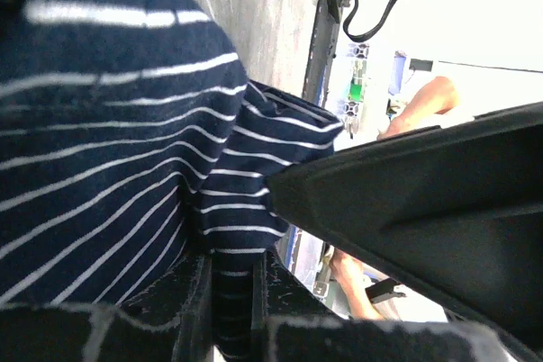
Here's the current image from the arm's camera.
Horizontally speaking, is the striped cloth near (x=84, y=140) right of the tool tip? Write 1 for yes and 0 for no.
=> 0
